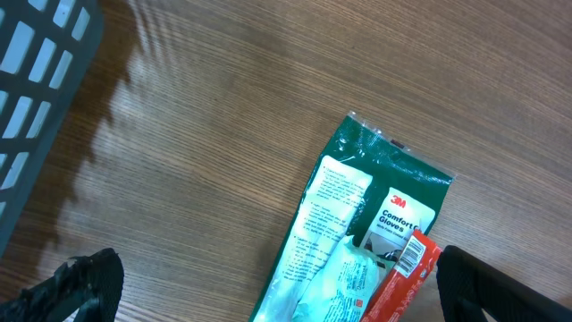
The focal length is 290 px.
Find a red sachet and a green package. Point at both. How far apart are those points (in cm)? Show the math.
Red sachet: at (391, 299), depth ≈ 23.6 cm
Green package: at (374, 193), depth ≈ 27.2 cm
Gap across the image ≈ 8.3 cm
Depth gap = 27.2 − 23.6 = 3.6 cm
Distance = √(gap across the image² + depth gap²) = √(8.3² + 3.6²) = 9.0 cm
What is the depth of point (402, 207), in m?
0.276
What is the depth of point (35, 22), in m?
0.163
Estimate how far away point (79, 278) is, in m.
0.074
